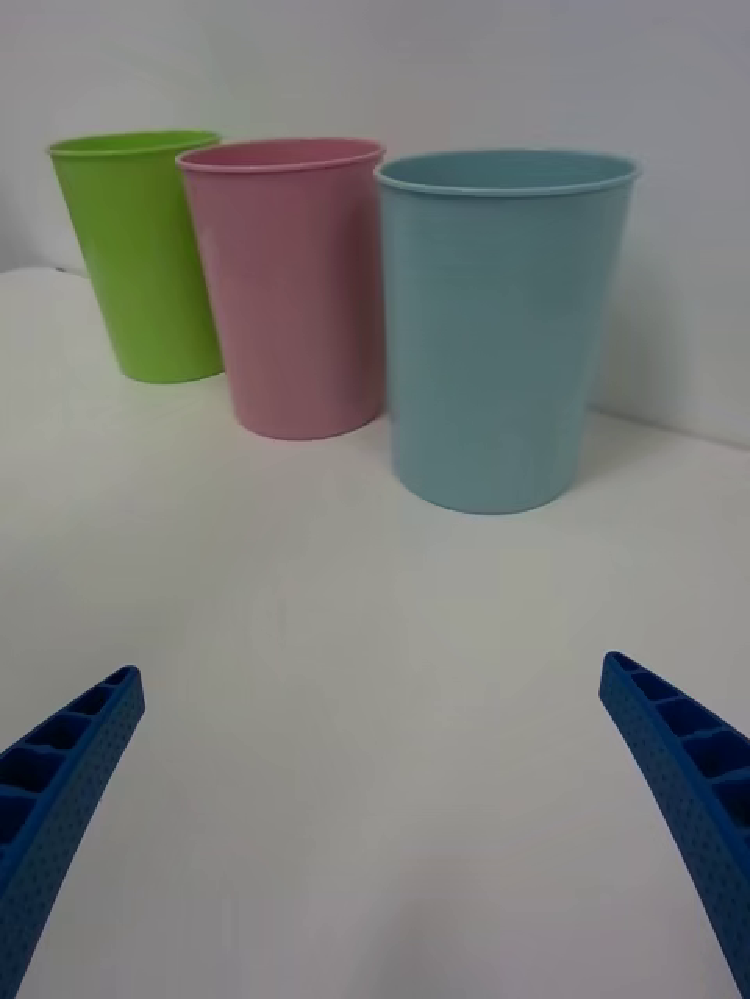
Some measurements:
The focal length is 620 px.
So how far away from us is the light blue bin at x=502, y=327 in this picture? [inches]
14.6 inches.

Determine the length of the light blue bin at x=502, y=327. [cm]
Approximately 26.7 centimeters.

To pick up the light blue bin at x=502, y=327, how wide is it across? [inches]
I'd put it at 5.6 inches.

